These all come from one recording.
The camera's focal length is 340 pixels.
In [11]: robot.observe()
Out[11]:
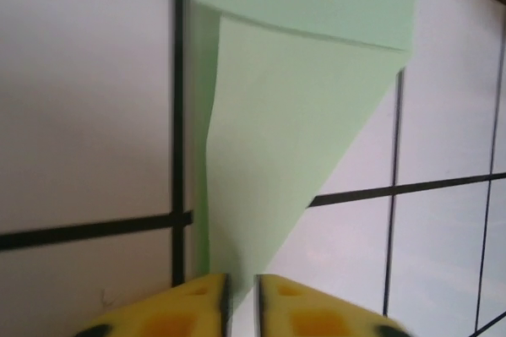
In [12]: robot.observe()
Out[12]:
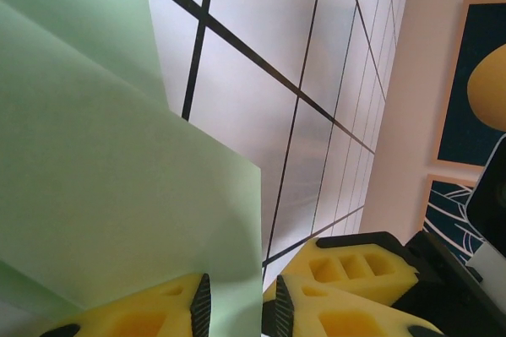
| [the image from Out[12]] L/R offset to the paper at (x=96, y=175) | 3.0 cm left |
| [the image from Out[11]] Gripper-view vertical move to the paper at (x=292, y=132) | Up |
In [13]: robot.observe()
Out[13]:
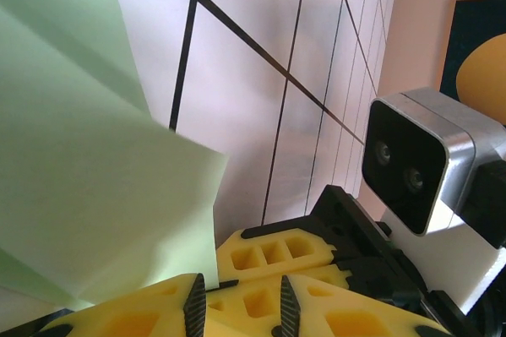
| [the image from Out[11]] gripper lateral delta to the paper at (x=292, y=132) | 1.6 cm right |
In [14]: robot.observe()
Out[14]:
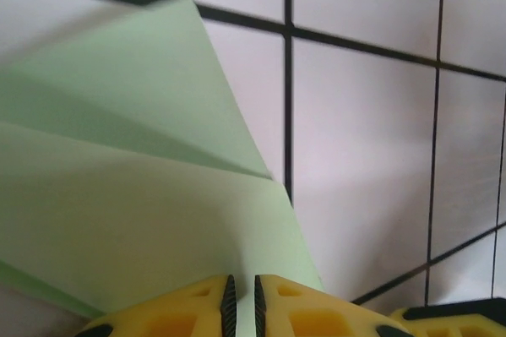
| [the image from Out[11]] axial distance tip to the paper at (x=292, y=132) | 3.5 cm |
